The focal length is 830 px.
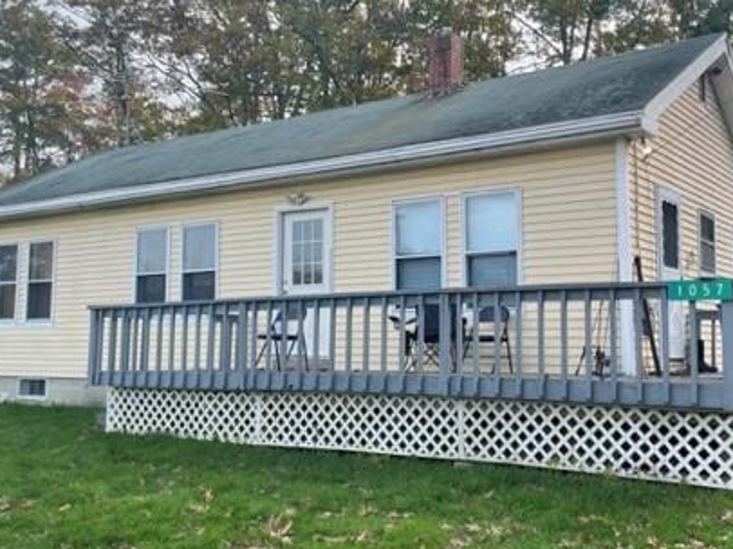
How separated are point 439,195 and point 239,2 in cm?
1757

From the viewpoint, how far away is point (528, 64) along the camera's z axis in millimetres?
24261

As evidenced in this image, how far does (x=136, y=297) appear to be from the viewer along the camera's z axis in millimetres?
12100

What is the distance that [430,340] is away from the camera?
8044mm

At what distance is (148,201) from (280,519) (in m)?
7.08

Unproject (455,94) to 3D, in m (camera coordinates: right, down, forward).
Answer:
(1.31, -2.62, 11.98)

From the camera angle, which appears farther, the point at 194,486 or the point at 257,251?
the point at 257,251

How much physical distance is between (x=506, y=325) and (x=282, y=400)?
8.02ft

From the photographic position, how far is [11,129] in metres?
26.0

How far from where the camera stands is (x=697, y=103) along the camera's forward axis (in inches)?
409

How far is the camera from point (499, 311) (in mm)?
7503

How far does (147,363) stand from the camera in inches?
372

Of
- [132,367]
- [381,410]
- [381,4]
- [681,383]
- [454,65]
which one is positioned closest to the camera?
[681,383]

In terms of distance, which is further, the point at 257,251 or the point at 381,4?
the point at 381,4

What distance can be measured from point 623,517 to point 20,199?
11200 millimetres

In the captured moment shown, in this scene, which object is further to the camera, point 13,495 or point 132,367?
point 132,367

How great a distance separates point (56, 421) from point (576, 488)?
7.15 m

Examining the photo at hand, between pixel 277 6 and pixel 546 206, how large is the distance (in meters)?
17.8

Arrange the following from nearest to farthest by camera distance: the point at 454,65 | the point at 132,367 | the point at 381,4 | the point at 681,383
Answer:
the point at 681,383 < the point at 132,367 < the point at 454,65 < the point at 381,4

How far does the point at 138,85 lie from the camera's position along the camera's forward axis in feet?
87.1

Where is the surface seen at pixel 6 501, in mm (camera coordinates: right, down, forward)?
(-2831, 1782, 6714)

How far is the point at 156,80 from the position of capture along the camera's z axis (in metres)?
26.4

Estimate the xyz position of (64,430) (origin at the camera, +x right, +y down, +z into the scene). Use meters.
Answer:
(-3.57, 1.85, 10.05)
